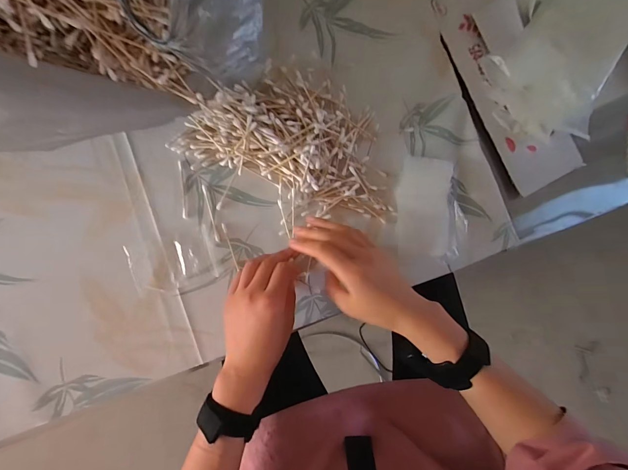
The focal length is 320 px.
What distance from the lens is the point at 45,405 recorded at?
14.31 inches

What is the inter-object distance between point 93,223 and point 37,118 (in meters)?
0.139

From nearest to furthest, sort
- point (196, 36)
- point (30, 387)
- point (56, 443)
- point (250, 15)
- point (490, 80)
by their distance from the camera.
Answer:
1. point (196, 36)
2. point (250, 15)
3. point (30, 387)
4. point (490, 80)
5. point (56, 443)

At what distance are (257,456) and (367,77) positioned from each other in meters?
0.505

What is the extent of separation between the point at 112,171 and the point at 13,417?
0.976 feet

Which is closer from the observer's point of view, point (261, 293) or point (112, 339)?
point (261, 293)

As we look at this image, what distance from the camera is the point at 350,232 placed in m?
0.356

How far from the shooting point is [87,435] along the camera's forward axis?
0.775 meters

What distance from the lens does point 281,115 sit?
39.7 centimetres

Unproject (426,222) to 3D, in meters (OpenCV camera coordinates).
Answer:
(0.152, -0.016, 0.424)

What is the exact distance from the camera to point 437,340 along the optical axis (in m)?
0.317

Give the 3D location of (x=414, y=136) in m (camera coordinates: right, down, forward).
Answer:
(0.143, -0.138, 0.450)

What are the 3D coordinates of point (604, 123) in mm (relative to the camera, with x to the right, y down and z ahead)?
(562, -214, 604)

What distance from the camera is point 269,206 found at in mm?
413

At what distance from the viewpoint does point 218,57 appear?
30.4cm

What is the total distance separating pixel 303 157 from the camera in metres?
0.383

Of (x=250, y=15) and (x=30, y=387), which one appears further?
(x=30, y=387)

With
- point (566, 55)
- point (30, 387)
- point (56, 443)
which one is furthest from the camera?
point (56, 443)

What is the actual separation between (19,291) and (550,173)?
72.4 cm

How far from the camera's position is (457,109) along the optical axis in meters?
0.456

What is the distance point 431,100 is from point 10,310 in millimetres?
588

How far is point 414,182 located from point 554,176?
24.3 cm
